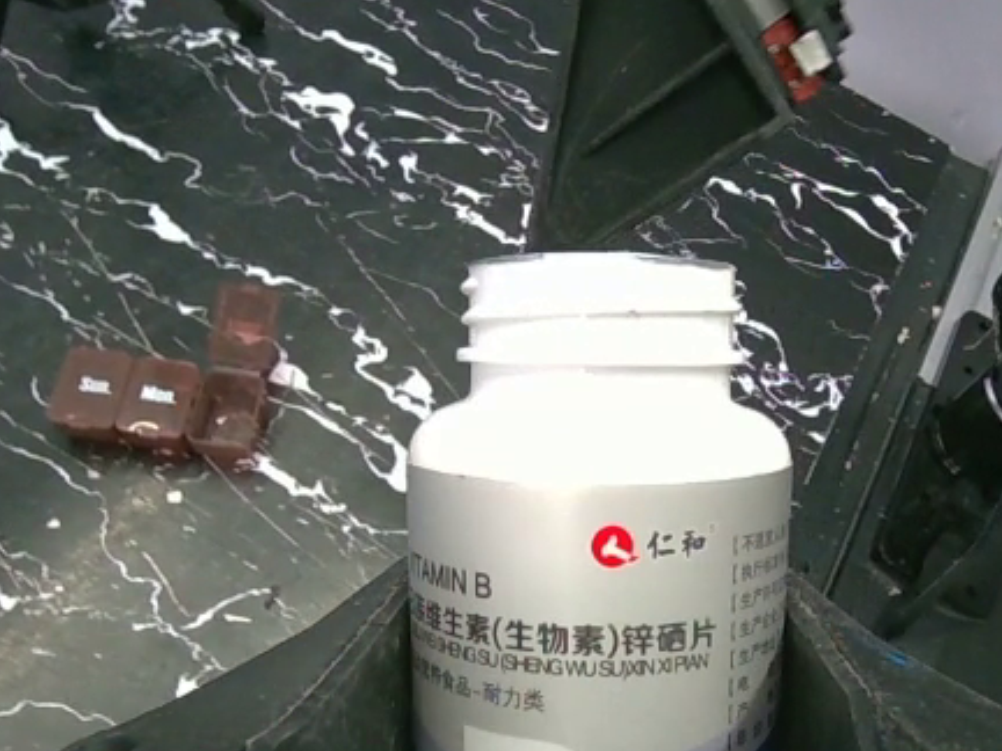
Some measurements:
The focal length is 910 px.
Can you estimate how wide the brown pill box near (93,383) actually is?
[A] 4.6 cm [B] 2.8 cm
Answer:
B
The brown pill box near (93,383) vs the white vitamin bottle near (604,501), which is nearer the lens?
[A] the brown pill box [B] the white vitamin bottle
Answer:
B
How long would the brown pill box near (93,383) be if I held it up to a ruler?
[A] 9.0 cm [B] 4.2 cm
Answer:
B
